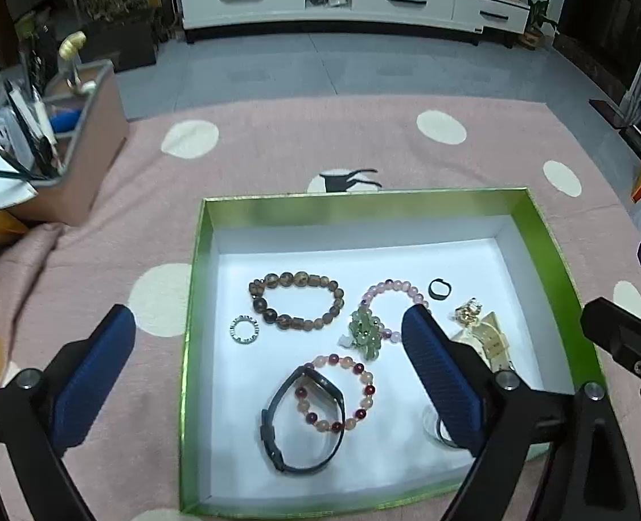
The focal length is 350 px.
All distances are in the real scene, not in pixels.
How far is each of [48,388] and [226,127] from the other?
1.254 feet

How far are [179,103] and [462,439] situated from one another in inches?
53.30

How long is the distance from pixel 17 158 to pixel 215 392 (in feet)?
0.965

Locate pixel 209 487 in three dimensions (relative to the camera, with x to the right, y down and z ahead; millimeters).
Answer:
(-65, 155, 189)

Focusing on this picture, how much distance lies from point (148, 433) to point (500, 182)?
436 millimetres

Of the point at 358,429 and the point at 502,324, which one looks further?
the point at 502,324

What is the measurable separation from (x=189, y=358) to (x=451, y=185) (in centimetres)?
31.7

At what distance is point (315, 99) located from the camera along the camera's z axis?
425 millimetres

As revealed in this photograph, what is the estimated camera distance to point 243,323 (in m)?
0.263

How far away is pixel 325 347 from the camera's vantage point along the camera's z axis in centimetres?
26.0

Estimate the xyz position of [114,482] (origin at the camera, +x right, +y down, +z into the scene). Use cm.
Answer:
(-13.6, 16.9, 18.3)

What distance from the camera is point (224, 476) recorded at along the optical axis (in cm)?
20.1

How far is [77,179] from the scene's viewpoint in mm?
272

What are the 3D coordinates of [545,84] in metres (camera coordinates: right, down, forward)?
(1.370, -0.936, 1.545)

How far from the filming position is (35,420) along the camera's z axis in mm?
48

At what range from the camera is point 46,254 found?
10.40 inches

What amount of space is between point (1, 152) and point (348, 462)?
405 mm

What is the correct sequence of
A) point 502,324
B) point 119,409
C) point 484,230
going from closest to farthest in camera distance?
point 119,409 → point 502,324 → point 484,230

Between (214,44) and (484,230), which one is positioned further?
(214,44)

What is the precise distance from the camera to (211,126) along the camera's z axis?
38.5 cm

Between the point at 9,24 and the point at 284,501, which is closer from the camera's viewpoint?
the point at 284,501

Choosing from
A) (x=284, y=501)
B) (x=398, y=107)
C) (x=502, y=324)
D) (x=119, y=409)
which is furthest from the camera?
(x=398, y=107)

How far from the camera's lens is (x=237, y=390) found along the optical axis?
235mm
